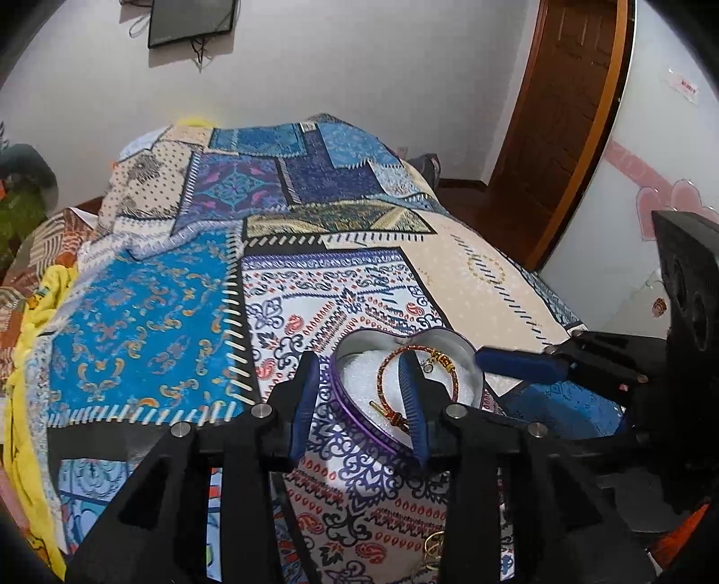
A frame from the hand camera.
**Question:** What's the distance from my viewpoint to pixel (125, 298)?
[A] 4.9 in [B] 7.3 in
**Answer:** B

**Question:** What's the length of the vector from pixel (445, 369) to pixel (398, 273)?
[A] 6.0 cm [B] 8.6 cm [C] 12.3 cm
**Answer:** C

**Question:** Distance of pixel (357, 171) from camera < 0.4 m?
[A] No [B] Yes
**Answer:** A

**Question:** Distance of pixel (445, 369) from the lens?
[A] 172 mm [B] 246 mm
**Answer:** A

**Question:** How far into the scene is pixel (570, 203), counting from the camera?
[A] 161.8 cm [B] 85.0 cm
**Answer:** B

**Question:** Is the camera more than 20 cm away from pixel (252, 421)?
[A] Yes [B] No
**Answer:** B

